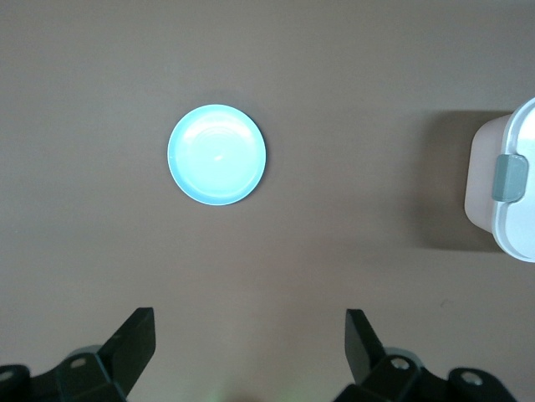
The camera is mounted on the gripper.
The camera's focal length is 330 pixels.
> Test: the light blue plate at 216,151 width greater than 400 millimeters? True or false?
False.
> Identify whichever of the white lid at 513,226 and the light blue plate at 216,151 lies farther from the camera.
The light blue plate.
